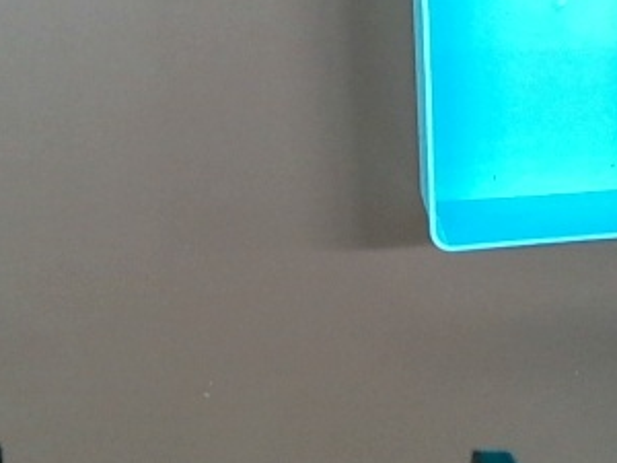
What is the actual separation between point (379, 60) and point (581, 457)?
38.4 centimetres

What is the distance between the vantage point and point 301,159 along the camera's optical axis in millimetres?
630

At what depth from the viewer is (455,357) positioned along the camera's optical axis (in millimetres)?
675

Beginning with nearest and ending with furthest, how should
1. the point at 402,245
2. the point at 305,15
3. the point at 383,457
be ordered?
the point at 305,15 < the point at 402,245 < the point at 383,457

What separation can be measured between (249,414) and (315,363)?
0.073m

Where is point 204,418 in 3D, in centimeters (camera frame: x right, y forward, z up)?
(-8.8, 68.7, -15.8)

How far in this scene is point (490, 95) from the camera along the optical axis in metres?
0.619

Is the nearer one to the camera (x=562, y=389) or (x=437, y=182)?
(x=437, y=182)

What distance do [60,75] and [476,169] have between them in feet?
1.099

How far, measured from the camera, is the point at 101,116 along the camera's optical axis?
61.8cm

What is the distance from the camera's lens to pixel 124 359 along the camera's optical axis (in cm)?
67.2

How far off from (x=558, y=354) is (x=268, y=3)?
0.375m

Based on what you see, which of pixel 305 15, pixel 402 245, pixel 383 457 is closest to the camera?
pixel 305 15

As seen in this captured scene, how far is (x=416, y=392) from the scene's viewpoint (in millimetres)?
683

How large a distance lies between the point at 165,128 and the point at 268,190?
9.5 centimetres

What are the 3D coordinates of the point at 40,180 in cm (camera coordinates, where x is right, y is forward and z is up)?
(-21.4, 63.0, 4.1)

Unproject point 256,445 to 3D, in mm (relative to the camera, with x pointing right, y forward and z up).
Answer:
(-45, 694, -182)

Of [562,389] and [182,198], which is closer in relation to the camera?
[182,198]

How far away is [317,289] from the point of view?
658 mm

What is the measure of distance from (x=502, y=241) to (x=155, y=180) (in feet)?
0.893

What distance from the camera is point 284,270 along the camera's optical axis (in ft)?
2.144

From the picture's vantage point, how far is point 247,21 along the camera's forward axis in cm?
60.0

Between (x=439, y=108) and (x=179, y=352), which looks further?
(x=179, y=352)
